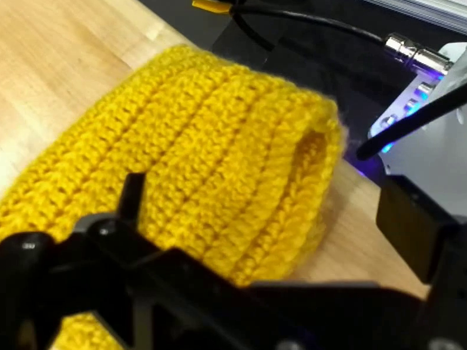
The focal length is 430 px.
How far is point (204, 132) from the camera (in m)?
0.22
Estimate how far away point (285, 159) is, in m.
0.21
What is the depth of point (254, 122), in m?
0.21
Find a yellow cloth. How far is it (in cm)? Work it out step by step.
Position in the image: (232, 135)
Endpoints: (43, 153), (331, 174)
Size in pixels = √((331 - 43)² + (174 - 153)²) = 289 px
True size ≈ 15.2 cm
Distance = focal length × true size / size in pixels = 430 × 15.2 / 289 = 22.6 cm
